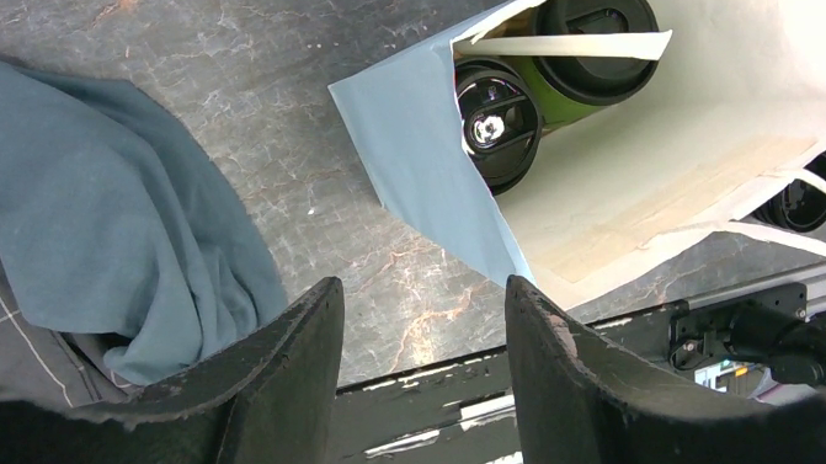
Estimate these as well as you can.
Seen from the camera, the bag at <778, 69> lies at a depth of 299 mm.
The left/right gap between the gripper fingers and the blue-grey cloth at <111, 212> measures 179 mm left.
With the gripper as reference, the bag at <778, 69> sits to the right.
